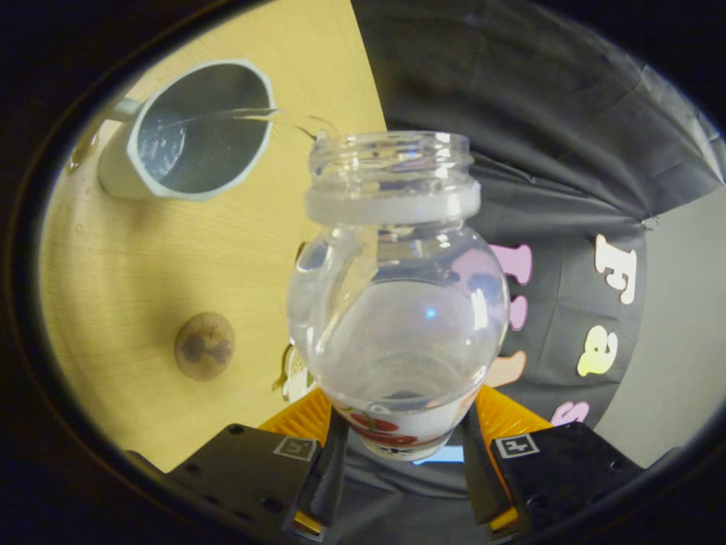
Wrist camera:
The distance from the camera to pixel (240, 188) is 24.9 cm.
The distance from the camera to pixel (517, 179) is 86.2 cm.
The distance from the camera to pixel (549, 411) is 64.0 cm.
The distance from the camera to pixel (454, 360) is 6.0 cm.
The distance from the camera to pixel (451, 331) is 5.9 cm.
The distance from the camera to pixel (269, 164) is 28.2 cm.
A string stretched from pixel (433, 258) to pixel (269, 164) would measure 30.8 cm.
Pixel (433, 258) sits 6.0 cm from the camera.
